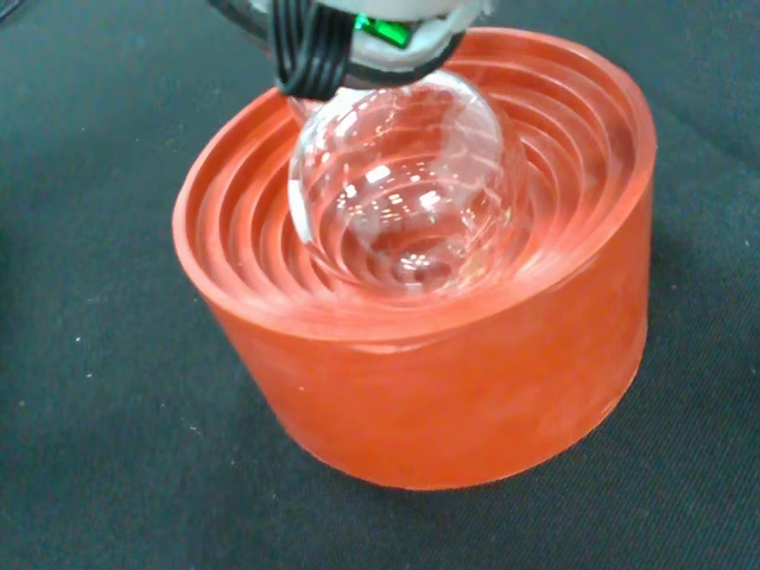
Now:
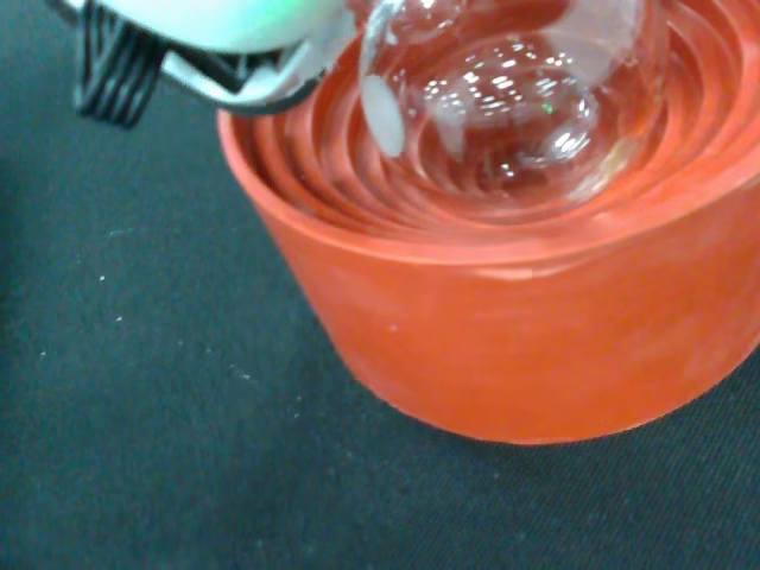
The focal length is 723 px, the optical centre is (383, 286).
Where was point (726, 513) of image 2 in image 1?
[569, 549]
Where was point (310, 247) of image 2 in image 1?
[236, 322]
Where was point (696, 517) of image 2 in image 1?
[545, 551]
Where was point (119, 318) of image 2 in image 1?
[89, 375]
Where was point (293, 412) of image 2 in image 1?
[230, 459]
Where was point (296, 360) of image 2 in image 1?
[237, 415]
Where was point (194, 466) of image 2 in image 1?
[142, 503]
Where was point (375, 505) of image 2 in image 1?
[291, 539]
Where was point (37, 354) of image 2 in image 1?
[17, 403]
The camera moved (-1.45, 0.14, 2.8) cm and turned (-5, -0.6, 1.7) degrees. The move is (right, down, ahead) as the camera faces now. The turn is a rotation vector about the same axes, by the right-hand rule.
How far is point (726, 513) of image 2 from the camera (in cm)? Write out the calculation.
Same point in image 1: (569, 549)
Lens distortion: small
Without the rotation = (569, 549) rotated by (5, 0.6, -1.7) degrees = (579, 475)
Shift in x = 579 - 726 = -147 px
Pixels from centre = 579 - 383 = 196 px
Depth = (focal length * move right - pixels from centre * move ahead) / shift = (723 * (-1.45) - 196 * 2.8) / (-147) = (-1048.35 - 548.8) / (-147) = -1597.15 / (-147) = 10.9 cm
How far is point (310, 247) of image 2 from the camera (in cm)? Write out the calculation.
Same point in image 1: (236, 322)
Lens distortion: small
Without the rotation = (236, 322) rotated by (5, 0.6, -1.7) degrees = (244, 263)
Shift in x = 244 - 310 = -66 px
Pixels from centre = 244 - 383 = -139 px
Depth = (focal length * move right - pixels from centre * move ahead) / shift = (723 * (-1.45) - (-139) * 2.8) / (-66) = (-1048.35 - (-389.2)) / (-66) = -659.15 / (-66) = 10.0 cm
